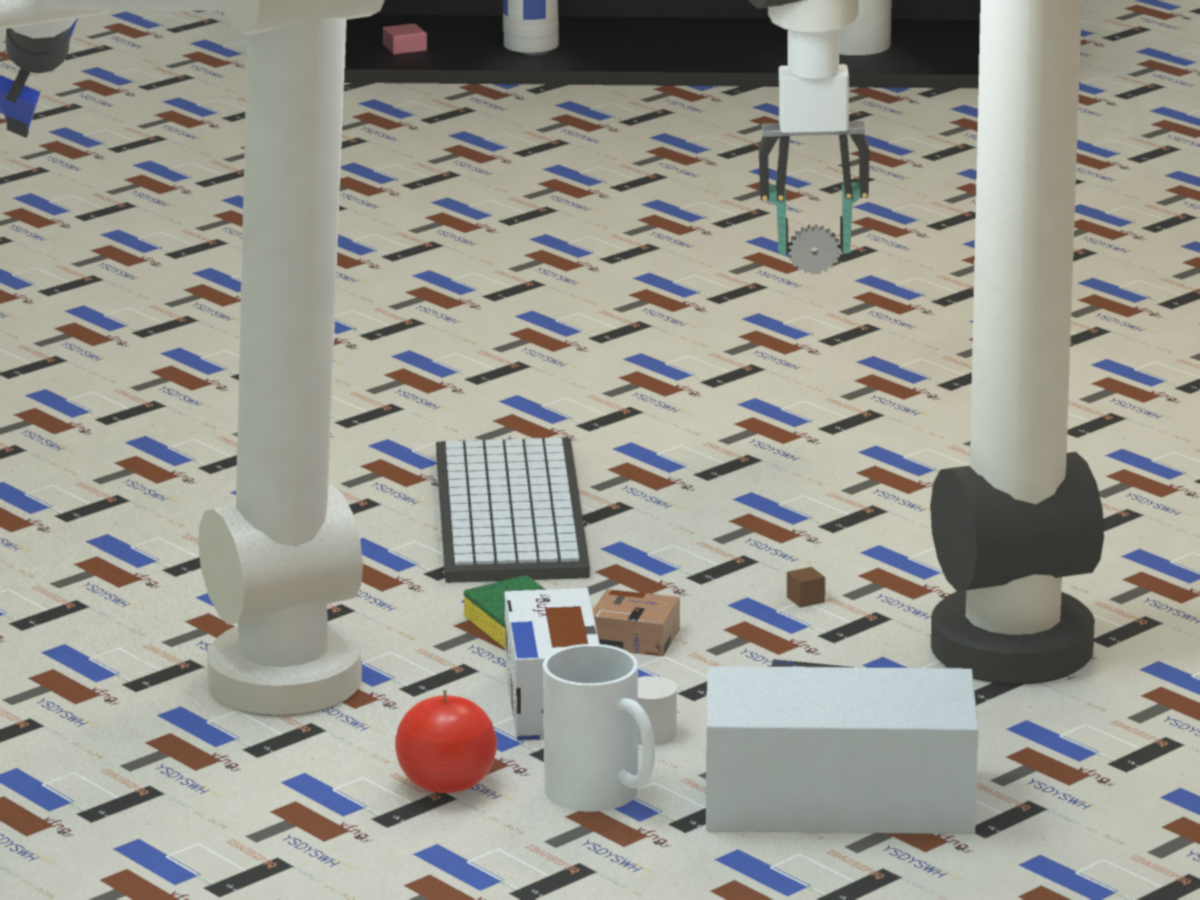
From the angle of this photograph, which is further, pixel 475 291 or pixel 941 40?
pixel 941 40

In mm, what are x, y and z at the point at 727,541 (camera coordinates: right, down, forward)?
(117, 84, 3839)

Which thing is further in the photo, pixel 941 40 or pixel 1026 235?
pixel 941 40

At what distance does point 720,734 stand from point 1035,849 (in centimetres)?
26.3

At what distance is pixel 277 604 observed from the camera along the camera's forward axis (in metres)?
3.48

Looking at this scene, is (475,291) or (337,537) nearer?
(337,537)

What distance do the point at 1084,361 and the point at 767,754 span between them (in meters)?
1.07

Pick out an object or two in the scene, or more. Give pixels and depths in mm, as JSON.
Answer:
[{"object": "mug", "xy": [594, 728], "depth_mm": 3323}, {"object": "box", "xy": [841, 750], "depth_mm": 3286}]

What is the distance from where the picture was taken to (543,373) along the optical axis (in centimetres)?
422.5

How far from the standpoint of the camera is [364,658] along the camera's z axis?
11.858ft

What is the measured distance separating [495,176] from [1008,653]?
1412 millimetres

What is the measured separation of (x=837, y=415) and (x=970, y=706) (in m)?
0.84

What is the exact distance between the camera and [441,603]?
371.8 centimetres

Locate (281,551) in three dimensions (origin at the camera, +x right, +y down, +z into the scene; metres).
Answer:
(-0.263, 0.084, 3.469)

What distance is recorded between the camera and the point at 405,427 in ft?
13.44

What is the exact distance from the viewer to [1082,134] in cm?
491.4

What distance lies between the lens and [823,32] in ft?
12.65

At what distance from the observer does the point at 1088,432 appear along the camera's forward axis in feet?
13.37
